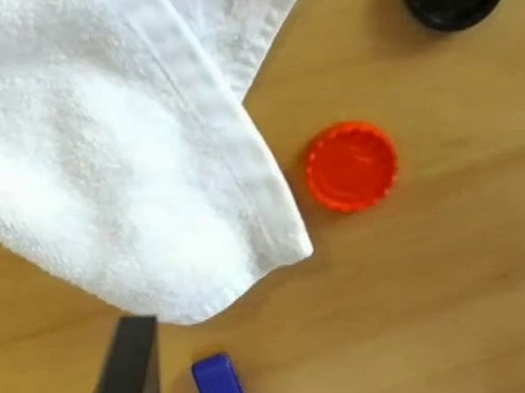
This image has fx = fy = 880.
Q: Planning a pinch grasp: is the orange disc at (x=353, y=157) narrower than the 6 centimeters finger gap?
1) No
2) Yes
A: 2
Q: Estimate how far from the lens the orange disc at (x=353, y=157) is.
1) 14 centimeters
2) 65 centimeters
3) 30 centimeters
A: 3
